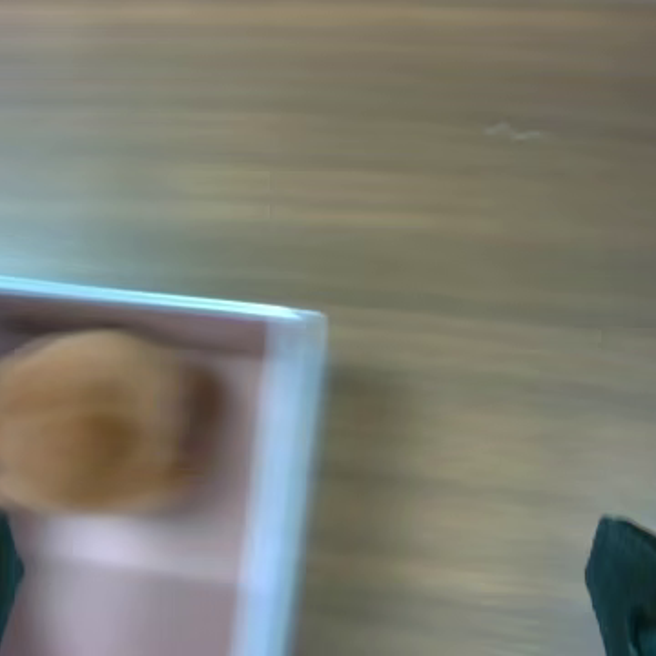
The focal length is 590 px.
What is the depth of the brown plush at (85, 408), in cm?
27.0
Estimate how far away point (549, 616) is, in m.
0.295
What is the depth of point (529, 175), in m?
0.370
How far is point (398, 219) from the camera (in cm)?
36.8
